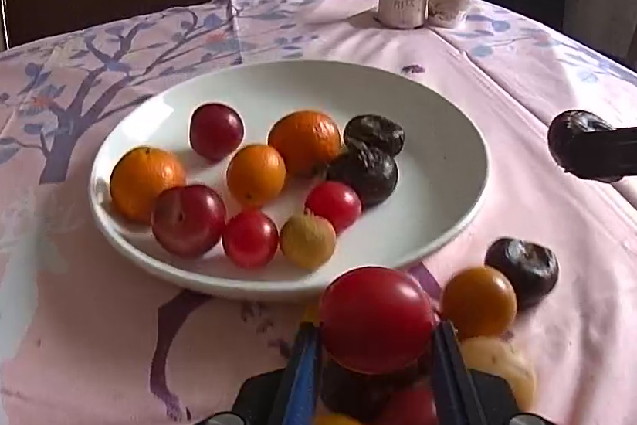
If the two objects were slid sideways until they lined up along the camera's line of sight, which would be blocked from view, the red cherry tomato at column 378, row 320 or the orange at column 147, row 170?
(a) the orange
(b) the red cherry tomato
(a)

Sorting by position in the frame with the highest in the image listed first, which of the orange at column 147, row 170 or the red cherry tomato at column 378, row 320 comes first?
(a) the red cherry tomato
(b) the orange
(b)

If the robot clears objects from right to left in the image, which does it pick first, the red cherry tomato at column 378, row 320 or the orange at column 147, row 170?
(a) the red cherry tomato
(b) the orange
(a)

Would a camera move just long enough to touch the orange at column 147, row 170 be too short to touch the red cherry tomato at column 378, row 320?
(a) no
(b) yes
(a)

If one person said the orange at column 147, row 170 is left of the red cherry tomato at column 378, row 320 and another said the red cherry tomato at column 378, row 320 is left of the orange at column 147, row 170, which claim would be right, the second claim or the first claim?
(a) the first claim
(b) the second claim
(a)

